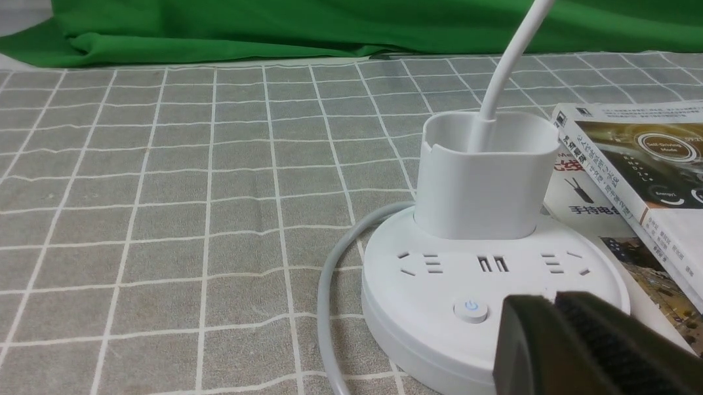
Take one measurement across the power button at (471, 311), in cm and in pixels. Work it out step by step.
True size ≈ 1.6 cm
Endpoints: (454, 304), (486, 317)
Size in the image = √((486 - 454)² + (317 - 304)²) = 35 px
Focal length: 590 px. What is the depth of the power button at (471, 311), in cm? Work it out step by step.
Distance from the camera = focal length · true size / size in the image = 590 · 1.6 / 35 = 27.0 cm
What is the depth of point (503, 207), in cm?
31.5
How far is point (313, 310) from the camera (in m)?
0.318
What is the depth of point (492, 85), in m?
0.300
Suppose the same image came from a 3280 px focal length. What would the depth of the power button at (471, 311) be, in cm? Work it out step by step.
Distance from the camera = focal length · true size / size in the image = 3280 · 1.6 / 35 = 149.9 cm
